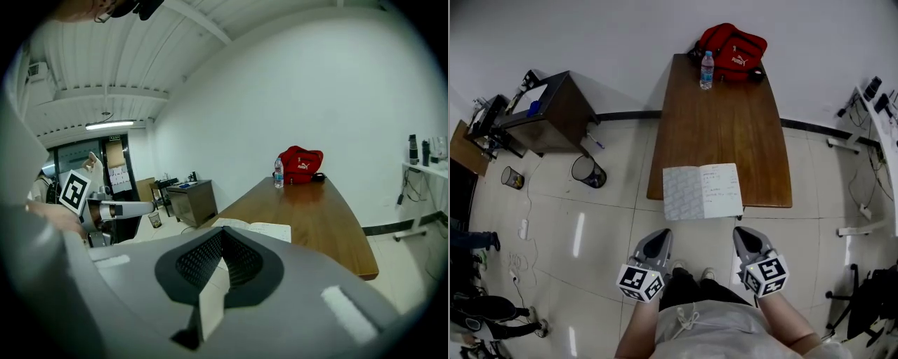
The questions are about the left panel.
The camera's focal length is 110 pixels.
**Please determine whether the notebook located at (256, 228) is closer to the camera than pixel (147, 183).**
Yep.

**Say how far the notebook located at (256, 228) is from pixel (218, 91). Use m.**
1.63

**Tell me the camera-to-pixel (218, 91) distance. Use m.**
1.20

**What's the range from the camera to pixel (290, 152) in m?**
0.79

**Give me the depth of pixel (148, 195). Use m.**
3.03

